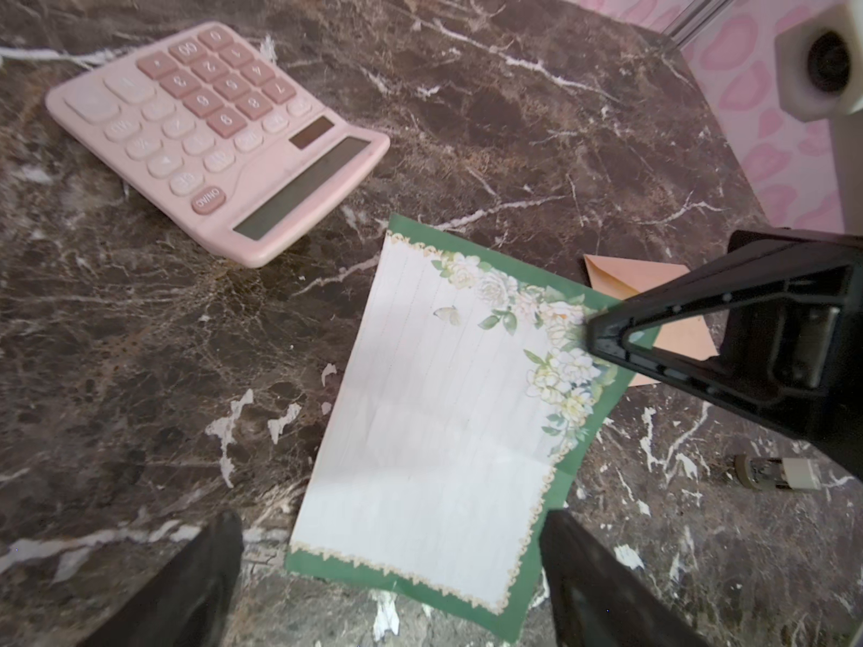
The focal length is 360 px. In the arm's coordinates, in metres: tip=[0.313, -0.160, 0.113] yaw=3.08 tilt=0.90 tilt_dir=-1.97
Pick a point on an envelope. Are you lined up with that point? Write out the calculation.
Envelope: at (621, 277)
Spot straight below the gripper: (308, 505)
Gap right in the image: about 0.279 m
Gap up in the image: about 0.170 m
Image right, in the arm's axes = (cos(yaw), sin(yaw)) = (cos(3.08), sin(3.08)) = (-0.998, 0.062)
Image up, in the arm's axes = (-sin(yaw), cos(yaw)) = (-0.062, -0.998)
Move = gap right * image right + gap up * image up = 0.279 * (-0.998, 0.062) + 0.170 * (-0.062, -0.998) = (-0.289, -0.152) m
New position = tip + move = (0.313, -0.160) + (-0.289, -0.152) = (0.024, -0.312) m
Length of the move = sqrt((-0.289)^2 + (-0.152)^2) = 0.327 m
Lined up (within 0.02 m)? 0.327 >= 0.02, so no
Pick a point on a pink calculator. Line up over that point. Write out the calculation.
Pink calculator: at (193, 117)
Spot straight below the gripper: (308, 505)
Gap right in the image: about -0.080 m
Gap up in the image: about 0.186 m
Image right, in the arm's axes = (cos(yaw), sin(yaw)) = (cos(3.08), sin(3.08)) = (-0.998, 0.062)
Image up, in the arm's axes = (-sin(yaw), cos(yaw)) = (-0.062, -0.998)
Move = gap right * image right + gap up * image up = -0.080 * (-0.998, 0.062) + 0.186 * (-0.062, -0.998) = (0.068, -0.191) m
New position = tip + move = (0.313, -0.160) + (0.068, -0.191) = (0.381, -0.351) m
Length of the move = sqrt(0.068^2 + (-0.191)^2) = 0.203 m
Lined up before the move (within 0.02 m)? 0.203 >= 0.02, so no
